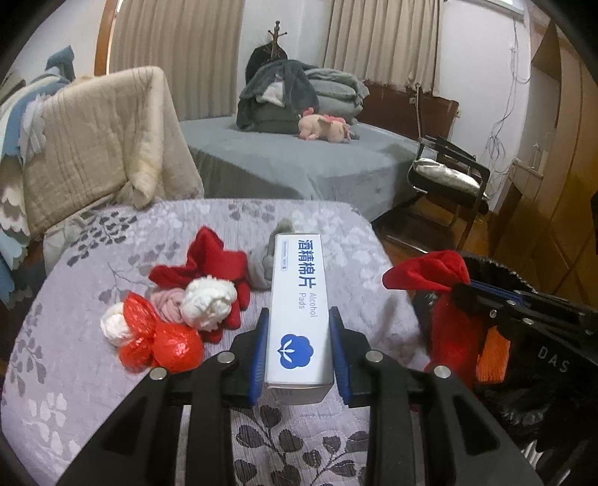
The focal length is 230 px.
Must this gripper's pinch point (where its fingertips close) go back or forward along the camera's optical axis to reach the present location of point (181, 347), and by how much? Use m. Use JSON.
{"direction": "forward", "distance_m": 0.026}

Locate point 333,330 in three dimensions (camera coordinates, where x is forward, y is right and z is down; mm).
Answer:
(103, 16, 36)

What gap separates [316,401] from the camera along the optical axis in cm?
11.4

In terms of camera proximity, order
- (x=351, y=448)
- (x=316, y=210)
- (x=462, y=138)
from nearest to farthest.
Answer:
(x=351, y=448)
(x=316, y=210)
(x=462, y=138)

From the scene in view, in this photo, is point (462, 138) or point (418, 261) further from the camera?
point (462, 138)

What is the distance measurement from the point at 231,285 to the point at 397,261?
3.605 feet

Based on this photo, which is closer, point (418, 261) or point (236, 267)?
point (418, 261)

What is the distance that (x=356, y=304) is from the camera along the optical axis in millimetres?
258

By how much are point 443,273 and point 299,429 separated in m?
0.167

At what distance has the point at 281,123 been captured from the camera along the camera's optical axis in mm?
1264

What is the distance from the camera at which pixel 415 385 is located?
0.064 metres

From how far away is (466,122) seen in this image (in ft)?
4.953

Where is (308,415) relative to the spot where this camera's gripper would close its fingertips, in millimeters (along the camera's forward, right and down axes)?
(28, 9, 100)

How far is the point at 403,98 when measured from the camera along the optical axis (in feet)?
5.872

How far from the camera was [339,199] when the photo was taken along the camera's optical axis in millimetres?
826

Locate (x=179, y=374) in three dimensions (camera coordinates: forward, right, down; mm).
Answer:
(71, -46, 46)

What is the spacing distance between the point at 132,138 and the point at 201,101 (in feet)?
7.312

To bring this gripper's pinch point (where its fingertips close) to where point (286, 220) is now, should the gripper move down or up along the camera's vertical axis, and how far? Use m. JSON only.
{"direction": "up", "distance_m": 0.072}

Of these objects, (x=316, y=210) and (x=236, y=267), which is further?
(x=316, y=210)

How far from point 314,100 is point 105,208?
1.276 meters

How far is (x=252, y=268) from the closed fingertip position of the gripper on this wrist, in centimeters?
13.1

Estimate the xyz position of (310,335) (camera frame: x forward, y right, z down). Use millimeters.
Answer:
(106, 5, 39)

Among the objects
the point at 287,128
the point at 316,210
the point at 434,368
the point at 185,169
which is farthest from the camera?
the point at 287,128

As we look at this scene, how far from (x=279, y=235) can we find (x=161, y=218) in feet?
1.013

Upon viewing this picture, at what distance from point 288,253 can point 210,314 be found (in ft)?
0.296

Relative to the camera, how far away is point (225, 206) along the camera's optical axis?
39.2 cm

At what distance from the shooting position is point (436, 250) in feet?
4.043
